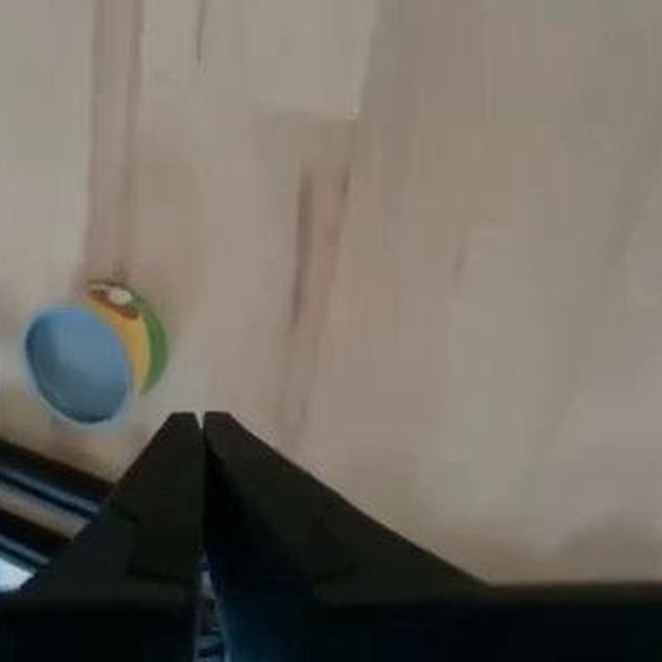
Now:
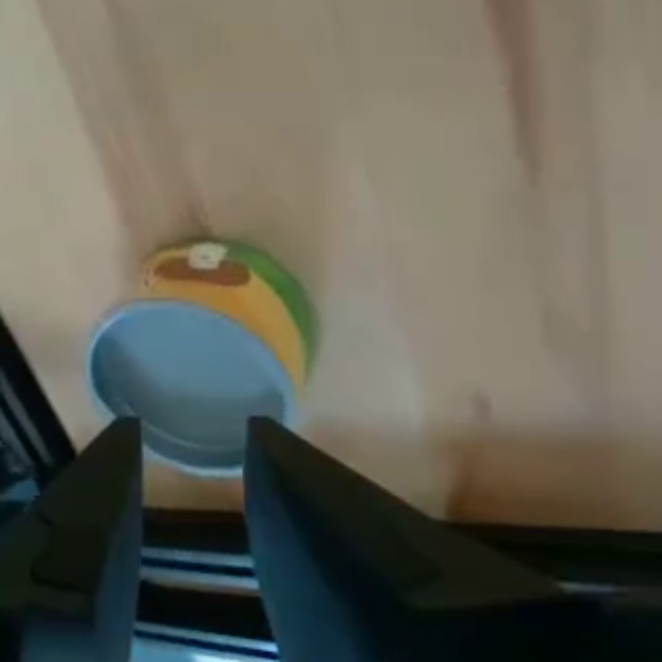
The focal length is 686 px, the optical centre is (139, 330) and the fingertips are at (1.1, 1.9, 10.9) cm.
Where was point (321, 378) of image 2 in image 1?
[155, 395]
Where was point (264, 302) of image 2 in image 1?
[139, 335]
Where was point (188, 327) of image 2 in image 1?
[93, 331]
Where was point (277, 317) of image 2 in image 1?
[142, 346]
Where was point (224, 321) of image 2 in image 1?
[114, 337]
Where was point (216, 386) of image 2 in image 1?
[94, 372]
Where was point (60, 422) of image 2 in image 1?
out of view
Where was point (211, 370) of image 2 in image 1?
[95, 361]
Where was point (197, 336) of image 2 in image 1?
[95, 338]
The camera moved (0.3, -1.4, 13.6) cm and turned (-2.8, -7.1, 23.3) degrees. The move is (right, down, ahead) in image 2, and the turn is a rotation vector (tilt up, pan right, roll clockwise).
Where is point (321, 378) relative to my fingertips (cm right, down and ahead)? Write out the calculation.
In image 1: (155, 395)
Lens distortion: small
Corrected for the turn = (155, 395) rotated by (2.8, 7.1, -23.3) degrees = (256, 334)
Parallax in x = 256 - 321 = -65 px
Pixels from centre = 256 - 139 = 117 px
Depth = (focal length · move right - pixels from centre · move ahead) / parallax = (686 · 0.3 - 117 · 13.6) / (-65) = (205.8 - 1591.2) / (-65) = -1385.4 / (-65) = 21.3 cm
Right of the camera = (x - centre x) · depth / focal length = (321 - 139) · 21.3 / 686 = 5.7 cm
Down from the camera = (y - centre y) · depth / focal length = (378 - 330) · 21.3 / 686 = 1.5 cm
Offset = (right, down, depth) - fingertips = (5.7, 1.5, 21.3) - (1.1, 1.9, 10.9) = (4.6, -0.4, 10.4) cm
Between the fingers? no
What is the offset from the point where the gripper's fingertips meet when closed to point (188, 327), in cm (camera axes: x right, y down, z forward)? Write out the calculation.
In image 1: (93, 331)
Lens distortion: small
Corrected for the turn = (93, 331) rotated by (2.8, 7.1, -23.3) degrees = (173, 299)
Parallax in y = 299 - 327 = -28 px
Pixels from centre = 299 - 330 = -31 px
Depth = (focal length · move down - pixels from centre · move ahead) / parallax = (686 · (-1.4) - (-31) · 13.6) / (-28) = (-960.4 - (-421.6)) / (-28) = -538.8 / (-28) = 19.2 cm
Right of the camera = (x - centre x) · depth / focal length = (188 - 139) · 19.2 / 686 = 1.4 cm
Down from the camera = (y - centre y) · depth / focal length = (327 - 330) · 19.2 / 686 = -0.1 cm
Offset = (right, down, depth) - fingertips = (1.4, -0.1, 19.2) - (1.1, 1.9, 10.9) = (0.3, -2.0, 8.3) cm
Between the fingers? no
